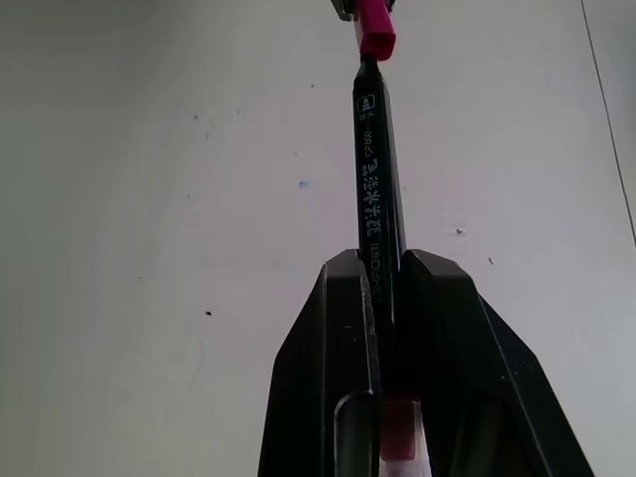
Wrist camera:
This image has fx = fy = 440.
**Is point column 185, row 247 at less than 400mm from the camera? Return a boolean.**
true

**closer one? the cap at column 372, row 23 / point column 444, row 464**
That would be point column 444, row 464.

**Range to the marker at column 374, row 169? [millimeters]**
Close to 100mm.

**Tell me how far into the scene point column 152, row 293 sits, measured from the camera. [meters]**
0.166m from the camera.

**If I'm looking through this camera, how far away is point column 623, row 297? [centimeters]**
Its depth is about 24.3cm.

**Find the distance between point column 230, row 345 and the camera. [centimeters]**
Looks like 16.8cm.

